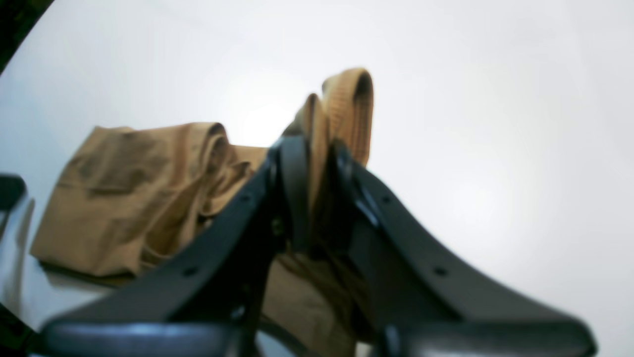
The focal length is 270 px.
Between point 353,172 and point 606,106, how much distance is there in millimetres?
270

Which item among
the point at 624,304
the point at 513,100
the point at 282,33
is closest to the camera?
the point at 624,304

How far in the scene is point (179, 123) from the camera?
0.307 metres

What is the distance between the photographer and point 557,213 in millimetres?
196

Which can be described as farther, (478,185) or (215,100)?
(215,100)

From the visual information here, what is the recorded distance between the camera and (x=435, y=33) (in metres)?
0.293

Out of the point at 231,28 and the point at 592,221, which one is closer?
the point at 592,221

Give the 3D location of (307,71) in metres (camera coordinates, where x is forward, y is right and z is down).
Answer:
(0.305, -0.011, -0.121)

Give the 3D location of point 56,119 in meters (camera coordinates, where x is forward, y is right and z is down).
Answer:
(0.353, -0.345, -0.079)

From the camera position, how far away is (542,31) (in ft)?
0.876

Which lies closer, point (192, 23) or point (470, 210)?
point (470, 210)

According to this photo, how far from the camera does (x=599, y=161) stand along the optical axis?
0.206 meters

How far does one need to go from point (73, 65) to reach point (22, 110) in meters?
0.093

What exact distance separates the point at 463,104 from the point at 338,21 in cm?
18.5

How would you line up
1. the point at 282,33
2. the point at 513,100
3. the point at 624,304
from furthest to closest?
the point at 282,33 > the point at 513,100 > the point at 624,304

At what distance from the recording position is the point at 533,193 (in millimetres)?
205

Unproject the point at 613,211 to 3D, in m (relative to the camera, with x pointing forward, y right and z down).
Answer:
(0.190, 0.211, 0.023)

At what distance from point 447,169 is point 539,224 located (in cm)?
7.3

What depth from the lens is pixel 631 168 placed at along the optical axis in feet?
0.656

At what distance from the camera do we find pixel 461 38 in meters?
0.283

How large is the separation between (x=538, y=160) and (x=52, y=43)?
68.7 cm

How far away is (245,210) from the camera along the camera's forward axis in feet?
0.255

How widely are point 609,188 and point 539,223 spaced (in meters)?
0.060
